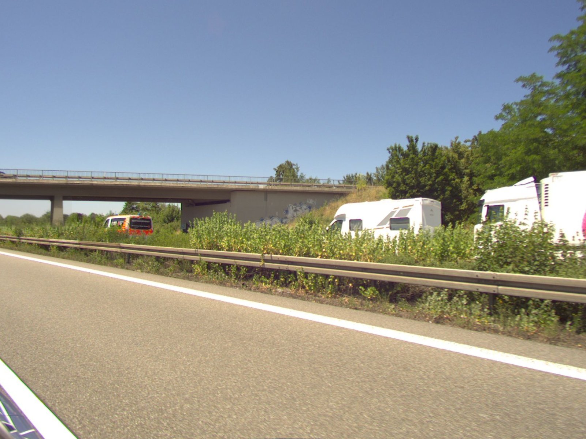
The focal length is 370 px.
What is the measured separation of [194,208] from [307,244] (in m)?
42.7

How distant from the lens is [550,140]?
27.1 m

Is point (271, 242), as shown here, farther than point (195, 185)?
No

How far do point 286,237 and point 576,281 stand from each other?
509 centimetres

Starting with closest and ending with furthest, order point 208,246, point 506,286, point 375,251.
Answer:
point 506,286, point 375,251, point 208,246

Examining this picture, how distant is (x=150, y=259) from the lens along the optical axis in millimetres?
13019

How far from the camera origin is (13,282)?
31.3 feet

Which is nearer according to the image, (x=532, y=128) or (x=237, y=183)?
(x=532, y=128)

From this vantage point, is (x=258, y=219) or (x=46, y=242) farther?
(x=258, y=219)

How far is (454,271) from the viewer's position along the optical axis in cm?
664

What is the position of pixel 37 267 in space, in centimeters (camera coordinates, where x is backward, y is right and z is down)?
(-1233, -870, 161)

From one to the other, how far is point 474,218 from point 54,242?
18843 millimetres

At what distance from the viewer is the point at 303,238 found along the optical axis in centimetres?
784

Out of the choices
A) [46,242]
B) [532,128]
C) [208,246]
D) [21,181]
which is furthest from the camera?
[21,181]

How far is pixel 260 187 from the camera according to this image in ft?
138

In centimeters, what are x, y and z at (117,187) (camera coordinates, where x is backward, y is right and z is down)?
(-4004, -1935, -347)

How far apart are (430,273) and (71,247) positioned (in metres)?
15.8

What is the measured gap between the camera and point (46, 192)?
4065 centimetres

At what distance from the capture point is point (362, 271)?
6723 mm

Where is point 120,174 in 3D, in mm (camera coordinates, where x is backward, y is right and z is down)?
(-40270, -19175, -4864)

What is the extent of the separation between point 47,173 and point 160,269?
3602 centimetres

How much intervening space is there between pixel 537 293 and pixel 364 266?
2.56 m

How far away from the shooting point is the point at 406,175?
118 feet
